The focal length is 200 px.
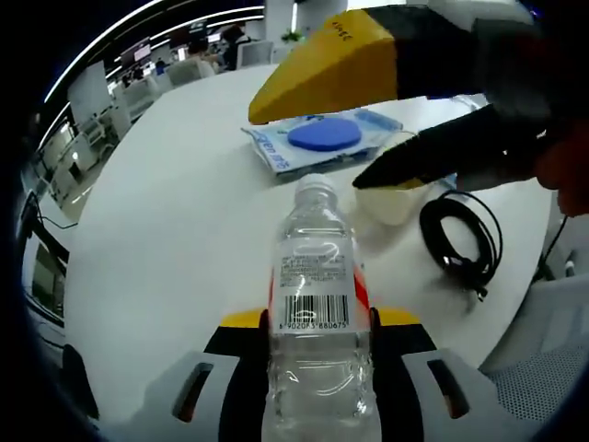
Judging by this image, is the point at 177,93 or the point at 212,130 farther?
the point at 177,93

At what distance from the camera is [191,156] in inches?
9.12

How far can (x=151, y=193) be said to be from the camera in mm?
189

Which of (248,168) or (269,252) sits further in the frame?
(248,168)

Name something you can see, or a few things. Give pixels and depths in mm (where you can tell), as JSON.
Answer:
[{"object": "round white table", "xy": [184, 221], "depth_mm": 168}, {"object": "coiled black cable", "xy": [460, 239]}, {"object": "dark blue oval lid", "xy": [323, 138], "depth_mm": 233}]

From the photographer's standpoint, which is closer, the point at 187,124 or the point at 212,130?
the point at 212,130

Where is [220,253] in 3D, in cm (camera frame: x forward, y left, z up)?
(15.1, 7.9, -2.2)

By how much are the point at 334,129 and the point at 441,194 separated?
16.7cm

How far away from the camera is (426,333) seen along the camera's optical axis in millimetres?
69

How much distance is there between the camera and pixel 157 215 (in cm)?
17.0

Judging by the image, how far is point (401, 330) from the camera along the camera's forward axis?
74 mm

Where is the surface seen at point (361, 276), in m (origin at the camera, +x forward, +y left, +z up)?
(0.095, -0.024, -0.025)

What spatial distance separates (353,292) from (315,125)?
0.244 m

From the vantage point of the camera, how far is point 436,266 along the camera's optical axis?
0.499 ft

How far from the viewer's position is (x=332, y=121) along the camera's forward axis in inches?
10.53

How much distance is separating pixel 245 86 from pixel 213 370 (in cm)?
63.7

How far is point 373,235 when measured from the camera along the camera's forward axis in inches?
6.65

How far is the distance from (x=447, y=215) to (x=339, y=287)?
0.180 meters
